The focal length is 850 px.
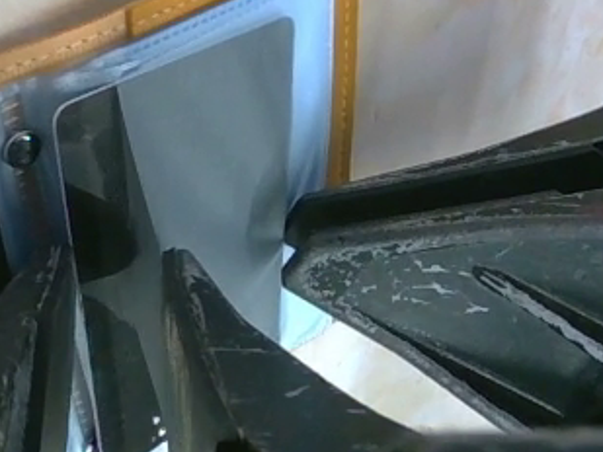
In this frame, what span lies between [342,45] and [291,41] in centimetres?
2.3

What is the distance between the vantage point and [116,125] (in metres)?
0.140

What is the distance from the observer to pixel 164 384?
0.577 feet

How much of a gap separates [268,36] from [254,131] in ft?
0.062

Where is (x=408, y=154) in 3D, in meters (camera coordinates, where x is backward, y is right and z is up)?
(-0.229, 0.026, 0.019)

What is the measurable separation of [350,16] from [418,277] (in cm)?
5.7

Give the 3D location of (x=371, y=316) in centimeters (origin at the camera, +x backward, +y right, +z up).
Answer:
(-17.8, 1.3, -1.8)

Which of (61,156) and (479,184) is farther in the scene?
(479,184)

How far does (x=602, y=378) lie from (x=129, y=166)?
10.3cm

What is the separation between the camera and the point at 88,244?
145mm

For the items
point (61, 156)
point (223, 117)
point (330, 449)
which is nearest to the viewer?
point (330, 449)

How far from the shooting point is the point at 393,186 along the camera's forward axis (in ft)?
0.600

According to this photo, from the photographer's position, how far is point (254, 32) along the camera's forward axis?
157 millimetres

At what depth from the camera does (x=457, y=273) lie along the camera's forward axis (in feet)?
0.563

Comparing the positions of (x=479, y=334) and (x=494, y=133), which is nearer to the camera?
(x=479, y=334)

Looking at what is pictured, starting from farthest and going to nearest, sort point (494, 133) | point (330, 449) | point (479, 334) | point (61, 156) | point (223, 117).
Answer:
point (494, 133)
point (479, 334)
point (223, 117)
point (61, 156)
point (330, 449)

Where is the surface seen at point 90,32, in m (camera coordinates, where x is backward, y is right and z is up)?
(-0.133, -0.034, 0.032)

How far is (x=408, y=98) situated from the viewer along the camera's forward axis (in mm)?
219

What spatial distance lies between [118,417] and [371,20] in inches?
4.07

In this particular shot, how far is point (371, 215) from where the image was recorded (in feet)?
0.593

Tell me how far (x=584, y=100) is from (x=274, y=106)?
0.164 meters

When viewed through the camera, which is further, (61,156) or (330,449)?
(61,156)

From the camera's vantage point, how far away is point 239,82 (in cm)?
15.8
